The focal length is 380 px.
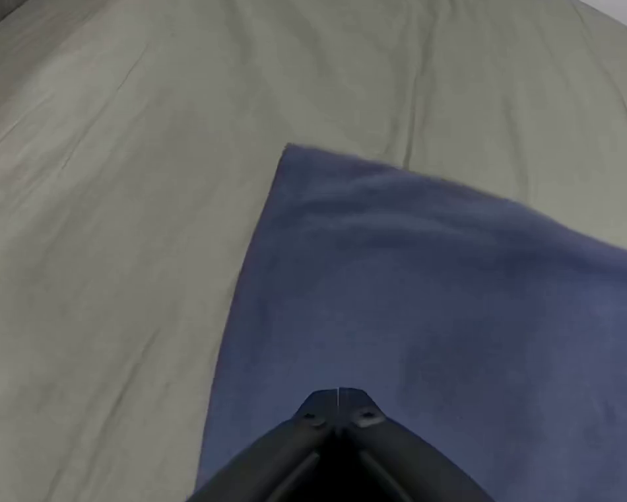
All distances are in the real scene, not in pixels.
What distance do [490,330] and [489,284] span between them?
0.095 ft

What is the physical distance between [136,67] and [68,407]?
0.267m

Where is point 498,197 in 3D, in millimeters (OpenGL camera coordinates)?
(128, 37, -239)

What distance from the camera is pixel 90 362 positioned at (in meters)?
0.160

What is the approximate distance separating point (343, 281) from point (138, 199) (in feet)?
0.427

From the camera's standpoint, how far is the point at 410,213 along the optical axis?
0.223m

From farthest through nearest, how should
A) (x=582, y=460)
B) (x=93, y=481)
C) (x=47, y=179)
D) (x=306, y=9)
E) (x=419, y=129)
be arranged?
1. (x=306, y=9)
2. (x=419, y=129)
3. (x=47, y=179)
4. (x=582, y=460)
5. (x=93, y=481)

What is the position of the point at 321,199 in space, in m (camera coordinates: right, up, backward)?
(0.005, 0.030, -0.221)

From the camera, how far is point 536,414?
0.166 m

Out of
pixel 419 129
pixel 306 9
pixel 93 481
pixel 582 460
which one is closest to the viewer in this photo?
pixel 93 481

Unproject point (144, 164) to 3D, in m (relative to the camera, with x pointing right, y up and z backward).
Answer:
(-0.110, 0.055, -0.224)

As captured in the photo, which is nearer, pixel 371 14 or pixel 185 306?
pixel 185 306

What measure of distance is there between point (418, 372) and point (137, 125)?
240mm

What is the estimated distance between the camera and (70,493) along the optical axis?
12.7 cm

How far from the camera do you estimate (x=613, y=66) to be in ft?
1.385

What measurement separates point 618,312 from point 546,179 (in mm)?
117

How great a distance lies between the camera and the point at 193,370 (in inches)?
6.53

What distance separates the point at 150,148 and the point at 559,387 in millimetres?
293

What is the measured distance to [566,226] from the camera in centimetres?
23.4

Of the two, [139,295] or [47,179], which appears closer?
[139,295]

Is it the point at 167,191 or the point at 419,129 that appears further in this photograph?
the point at 419,129

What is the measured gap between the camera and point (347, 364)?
17.4 centimetres

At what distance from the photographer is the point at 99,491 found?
0.429 ft
